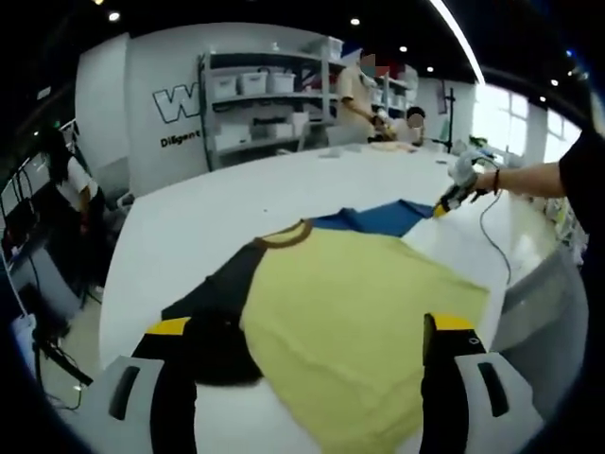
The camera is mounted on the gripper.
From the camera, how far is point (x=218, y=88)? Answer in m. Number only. 1.55
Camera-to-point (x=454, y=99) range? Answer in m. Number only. 1.35
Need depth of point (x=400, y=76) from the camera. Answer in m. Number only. 3.35
